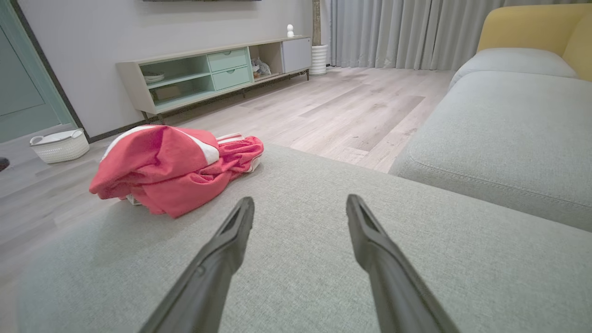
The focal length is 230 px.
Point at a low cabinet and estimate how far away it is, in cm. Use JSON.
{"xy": [218, 74], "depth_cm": 202.8}
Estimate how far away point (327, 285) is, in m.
0.223
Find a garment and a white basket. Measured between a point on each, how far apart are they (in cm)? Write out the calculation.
Garment: pixel (171, 166), depth ≈ 29.9 cm
White basket: pixel (60, 145), depth ≈ 151.6 cm
Gap across the image ≈ 149.2 cm
Depth gap = 151.6 - 29.9 = 121.7 cm
Total distance = √(gap across the image² + depth gap²) = √(149.2² + 121.7²) = 192.5 cm
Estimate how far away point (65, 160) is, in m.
1.584
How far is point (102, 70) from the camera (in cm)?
167.8
